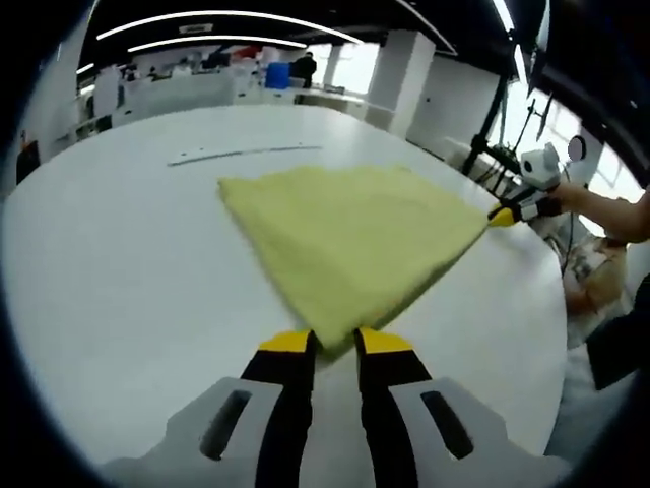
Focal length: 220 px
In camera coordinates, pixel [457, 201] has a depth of 0.354 metres.
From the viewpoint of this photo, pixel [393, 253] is 0.193 metres away.
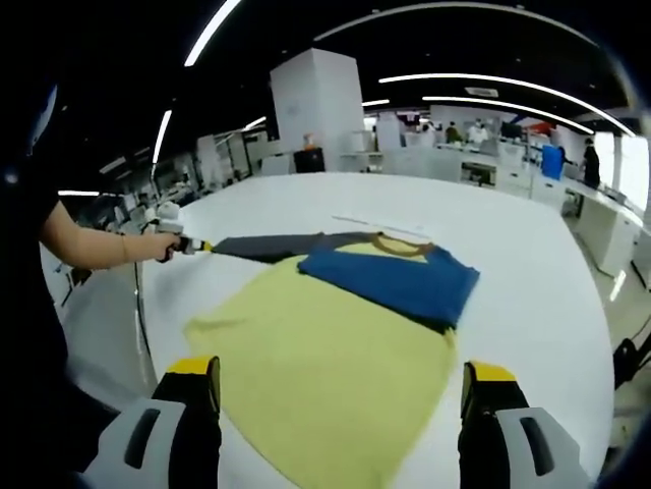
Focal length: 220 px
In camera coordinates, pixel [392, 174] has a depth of 1.111 metres.
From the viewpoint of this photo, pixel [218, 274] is 0.438 metres away.
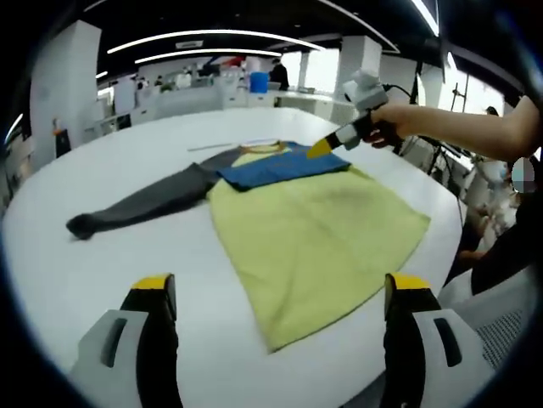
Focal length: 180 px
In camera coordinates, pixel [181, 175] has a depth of 0.328 metres.
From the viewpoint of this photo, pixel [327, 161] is 0.429 metres away.
